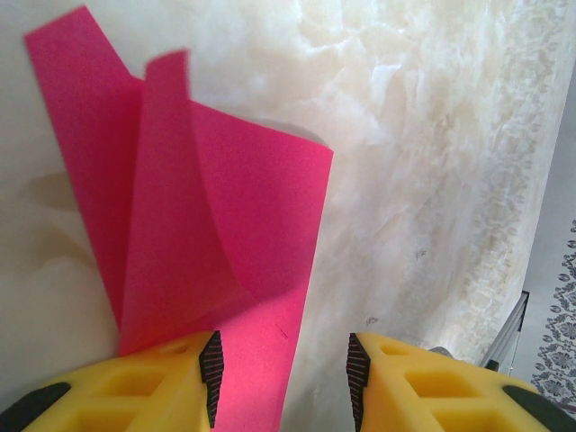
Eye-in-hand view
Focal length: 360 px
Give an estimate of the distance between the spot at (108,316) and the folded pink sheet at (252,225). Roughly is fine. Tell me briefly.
Roughly 40 millimeters.
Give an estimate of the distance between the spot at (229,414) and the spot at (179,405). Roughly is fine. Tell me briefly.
Roughly 47 millimeters.
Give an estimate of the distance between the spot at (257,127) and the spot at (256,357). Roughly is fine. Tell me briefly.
Roughly 68 millimeters.
